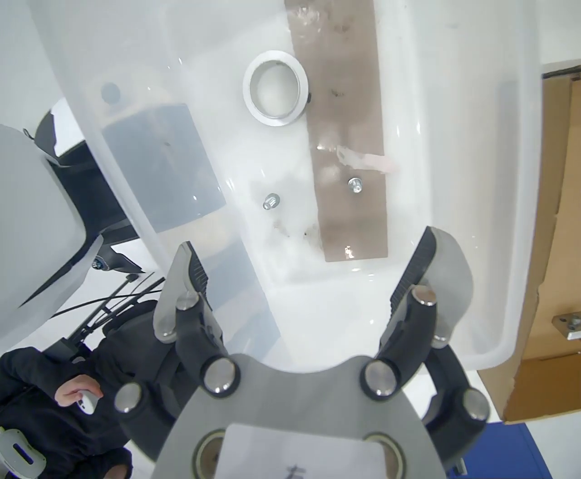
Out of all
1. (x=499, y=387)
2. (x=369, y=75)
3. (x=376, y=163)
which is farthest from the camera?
(x=499, y=387)

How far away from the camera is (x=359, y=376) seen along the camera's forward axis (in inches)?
2.28

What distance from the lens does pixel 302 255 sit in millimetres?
226

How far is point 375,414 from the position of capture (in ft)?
0.17

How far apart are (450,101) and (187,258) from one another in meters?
0.20

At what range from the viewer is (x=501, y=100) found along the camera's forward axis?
15.0 cm

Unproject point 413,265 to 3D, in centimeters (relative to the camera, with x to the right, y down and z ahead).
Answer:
(5.0, 1.5, 9.3)

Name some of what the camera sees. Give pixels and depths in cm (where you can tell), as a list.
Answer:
- metal ring (276, 89)
- brown strip (347, 113): 16.7 cm
- clear plastic bin (453, 150)

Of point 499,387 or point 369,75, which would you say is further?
point 499,387

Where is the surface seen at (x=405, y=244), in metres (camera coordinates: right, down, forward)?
(0.104, 0.013, 0.208)

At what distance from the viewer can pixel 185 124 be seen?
0.554 ft

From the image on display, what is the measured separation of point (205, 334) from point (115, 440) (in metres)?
1.04

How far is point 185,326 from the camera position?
75 millimetres

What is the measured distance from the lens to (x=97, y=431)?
584 mm

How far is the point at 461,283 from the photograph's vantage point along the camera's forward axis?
81 mm

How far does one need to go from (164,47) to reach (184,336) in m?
0.21

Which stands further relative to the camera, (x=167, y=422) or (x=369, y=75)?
(x=369, y=75)

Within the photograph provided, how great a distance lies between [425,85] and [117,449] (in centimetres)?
124.8
